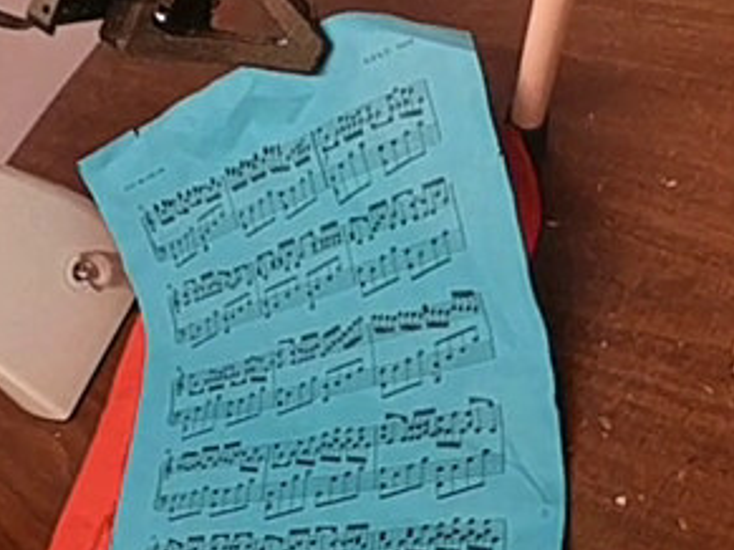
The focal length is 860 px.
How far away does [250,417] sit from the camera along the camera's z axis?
0.352 metres

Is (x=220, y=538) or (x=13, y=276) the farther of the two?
(x=13, y=276)

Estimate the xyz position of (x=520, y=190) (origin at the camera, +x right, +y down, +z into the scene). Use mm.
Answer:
(59, -33, 328)

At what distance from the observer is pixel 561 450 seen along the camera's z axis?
0.272 meters

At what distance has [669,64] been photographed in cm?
34.2

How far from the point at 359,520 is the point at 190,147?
170 mm

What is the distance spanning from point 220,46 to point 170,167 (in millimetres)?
67

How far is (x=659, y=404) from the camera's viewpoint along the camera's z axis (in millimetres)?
263

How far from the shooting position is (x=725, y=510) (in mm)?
233

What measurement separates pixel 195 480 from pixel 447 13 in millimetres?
266

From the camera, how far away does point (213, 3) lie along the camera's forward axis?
33.1 cm

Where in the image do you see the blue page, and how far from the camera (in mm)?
[321, 445], 325 mm

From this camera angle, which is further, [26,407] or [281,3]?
[26,407]

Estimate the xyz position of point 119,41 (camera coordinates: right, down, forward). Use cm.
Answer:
(-9.8, -9.2, 32.1)

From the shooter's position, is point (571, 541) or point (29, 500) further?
point (29, 500)

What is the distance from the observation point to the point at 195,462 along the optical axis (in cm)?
35.7

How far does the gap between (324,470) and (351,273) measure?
0.077 metres

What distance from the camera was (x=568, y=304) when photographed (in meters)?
0.303
